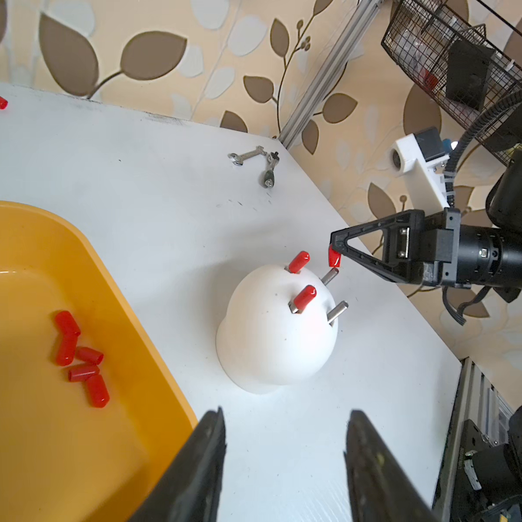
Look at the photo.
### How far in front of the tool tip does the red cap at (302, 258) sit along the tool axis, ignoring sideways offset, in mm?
About 184 millimetres

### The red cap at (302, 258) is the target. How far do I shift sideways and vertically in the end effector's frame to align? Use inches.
Right by 0.6 inches / down by 1.4 inches

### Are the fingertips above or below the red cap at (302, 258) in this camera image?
Below

